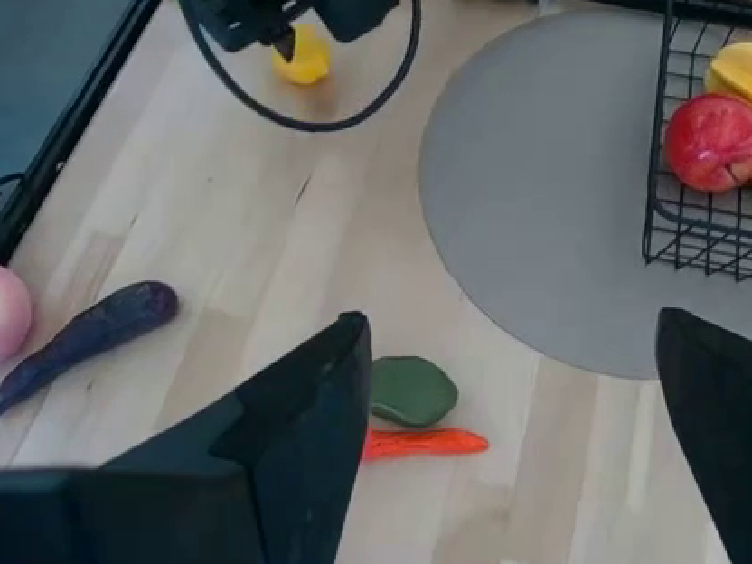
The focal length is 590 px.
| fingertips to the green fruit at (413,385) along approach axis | 0.26 metres |
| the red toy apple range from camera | 0.47 metres |
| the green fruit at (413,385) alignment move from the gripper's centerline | Left 0.04 metres; down 0.18 metres |
